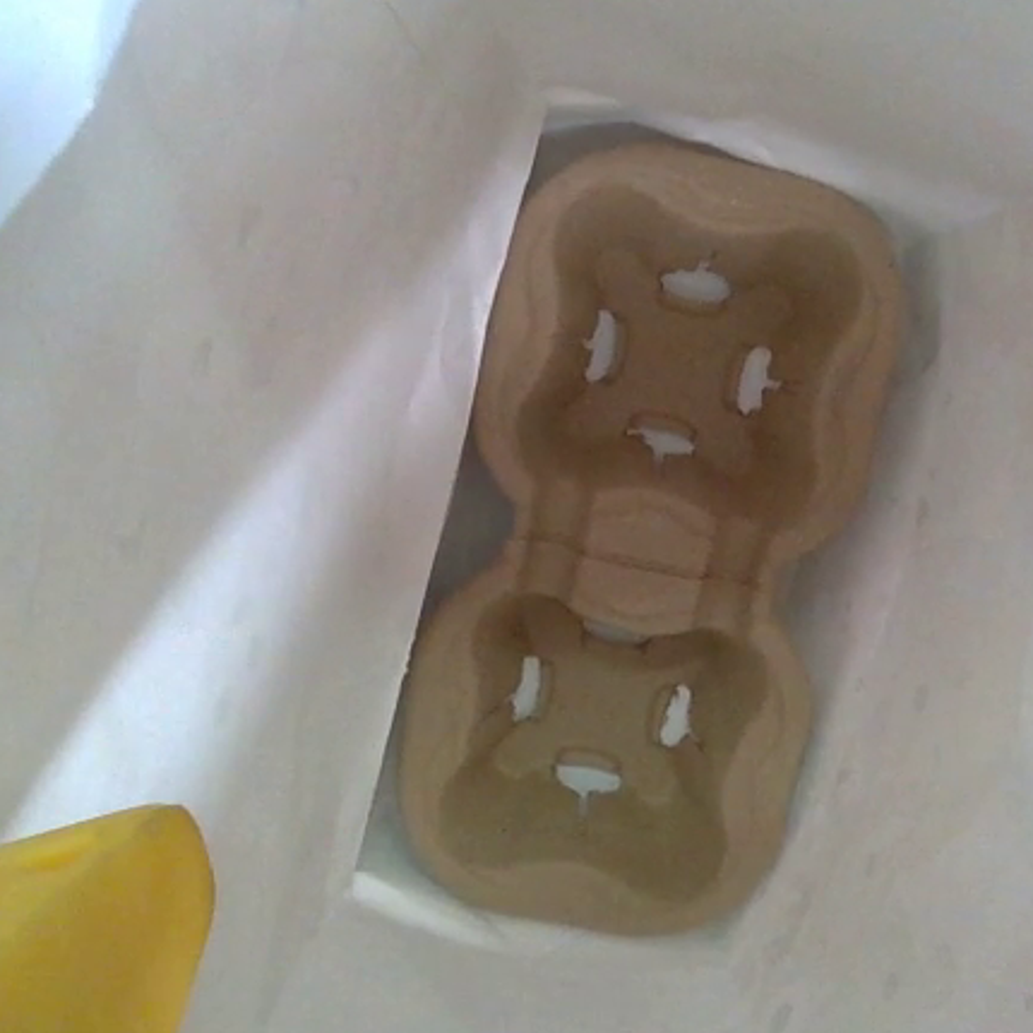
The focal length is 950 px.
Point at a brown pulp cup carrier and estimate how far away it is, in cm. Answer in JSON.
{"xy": [693, 335], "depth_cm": 28.7}
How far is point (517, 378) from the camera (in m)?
0.245
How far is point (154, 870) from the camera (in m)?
0.086
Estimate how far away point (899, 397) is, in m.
0.267
